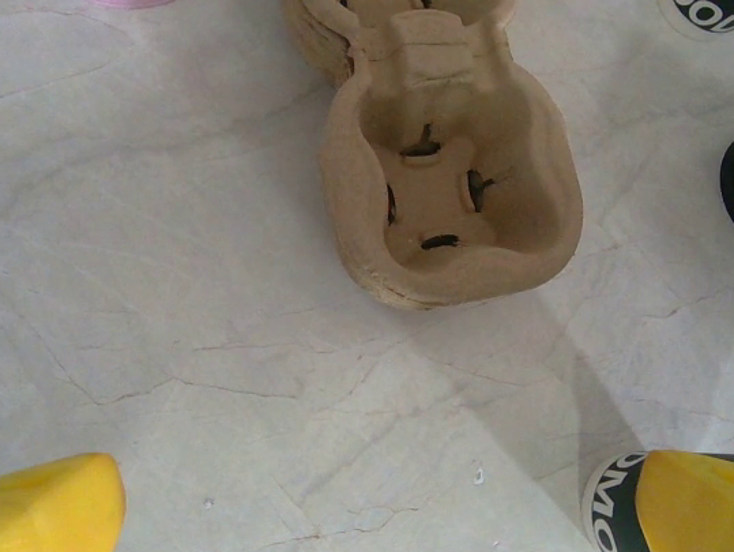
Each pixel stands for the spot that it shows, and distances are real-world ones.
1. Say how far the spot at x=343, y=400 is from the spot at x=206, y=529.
3.4 inches.
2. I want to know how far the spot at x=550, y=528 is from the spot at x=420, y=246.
6.6 inches.
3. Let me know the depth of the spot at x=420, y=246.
10.0 inches.
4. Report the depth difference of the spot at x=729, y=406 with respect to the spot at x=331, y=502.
2.3 inches.
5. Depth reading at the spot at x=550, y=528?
11.1 inches.
